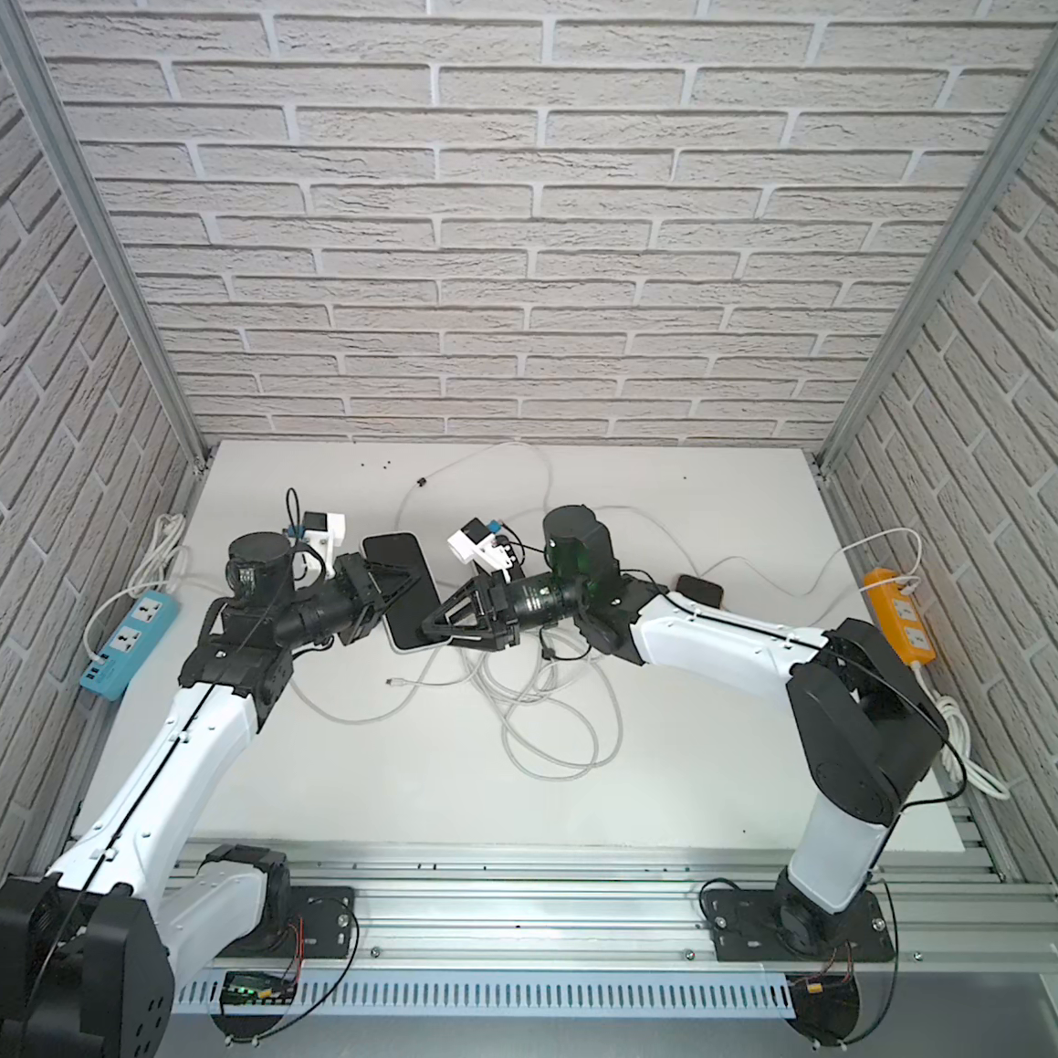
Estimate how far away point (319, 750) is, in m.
0.91
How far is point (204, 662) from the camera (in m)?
0.58
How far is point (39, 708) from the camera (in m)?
0.83
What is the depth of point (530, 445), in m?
1.23
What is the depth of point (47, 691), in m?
0.84
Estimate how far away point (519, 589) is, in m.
0.73
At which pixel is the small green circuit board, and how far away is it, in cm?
(241, 989), 72.9 cm
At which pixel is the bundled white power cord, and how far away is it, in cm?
(160, 567), 108.7 cm
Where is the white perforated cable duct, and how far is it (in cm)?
(321, 995), 70.9 cm
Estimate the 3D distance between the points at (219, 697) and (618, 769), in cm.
54.6
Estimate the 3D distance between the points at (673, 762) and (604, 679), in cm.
13.9
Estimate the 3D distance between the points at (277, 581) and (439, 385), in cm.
61.1
